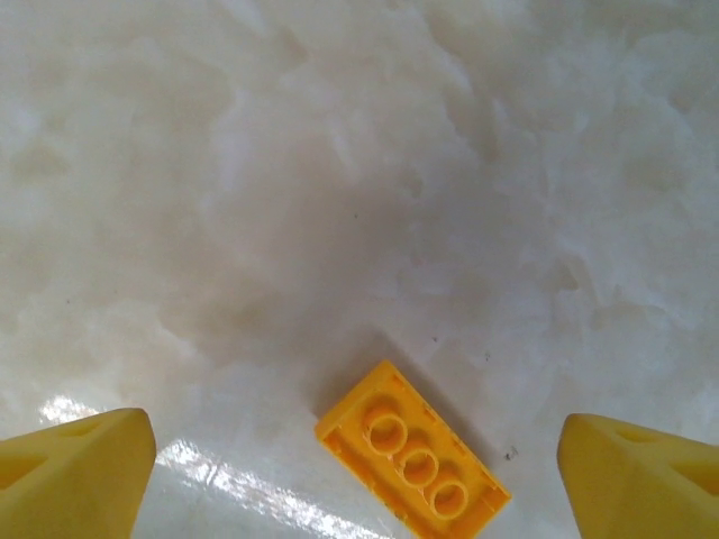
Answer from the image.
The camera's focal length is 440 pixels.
> Gripper pointing at the orange lego at pixel 383,431 with under 20 mm of offset from its axis? Return a boolean.
False
> Looking down the gripper's axis, how far ahead of the tips is the orange lego at pixel 383,431?
Something like 33 mm.
